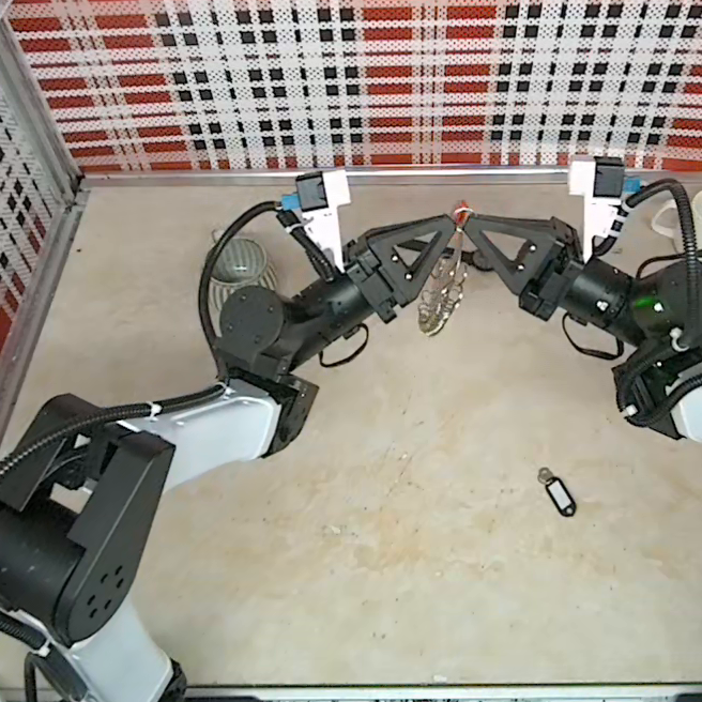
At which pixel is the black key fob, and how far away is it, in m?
(554, 487), 0.909 m
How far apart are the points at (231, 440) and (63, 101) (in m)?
0.77
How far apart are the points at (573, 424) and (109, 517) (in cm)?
63.4
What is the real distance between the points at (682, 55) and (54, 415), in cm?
97.3
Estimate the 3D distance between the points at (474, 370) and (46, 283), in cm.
64.3
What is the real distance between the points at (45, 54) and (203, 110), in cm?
23.0
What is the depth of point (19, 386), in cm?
101.9
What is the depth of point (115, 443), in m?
0.52
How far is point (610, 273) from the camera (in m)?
0.71
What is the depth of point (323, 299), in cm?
70.9
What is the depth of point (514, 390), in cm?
101.5
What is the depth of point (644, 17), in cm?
108.8
